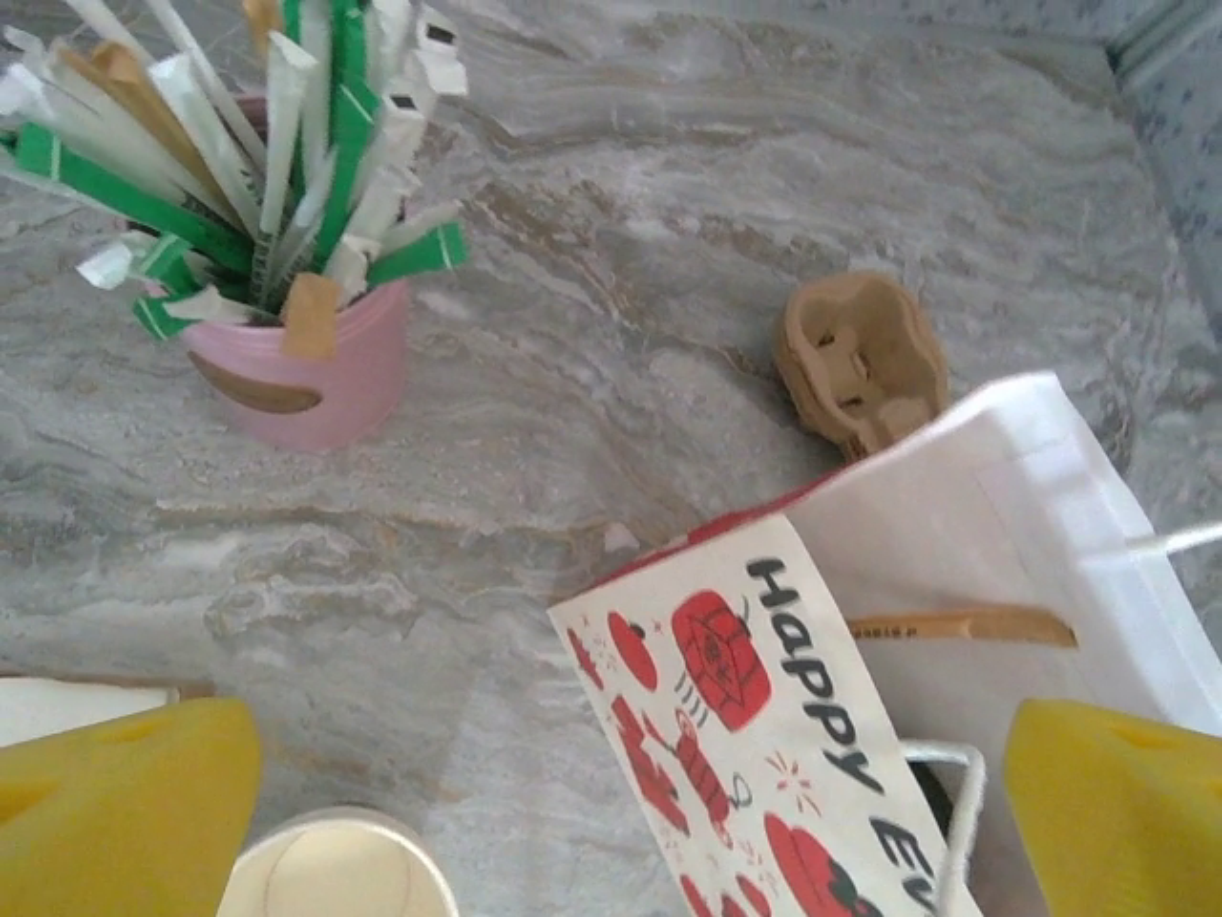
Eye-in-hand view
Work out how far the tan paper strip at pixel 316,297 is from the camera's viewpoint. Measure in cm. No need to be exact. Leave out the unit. 23
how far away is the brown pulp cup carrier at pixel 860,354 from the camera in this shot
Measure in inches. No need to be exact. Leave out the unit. 20
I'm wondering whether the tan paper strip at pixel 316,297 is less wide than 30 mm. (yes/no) Yes
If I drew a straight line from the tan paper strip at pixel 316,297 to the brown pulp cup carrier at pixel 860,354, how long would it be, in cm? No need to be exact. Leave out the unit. 38
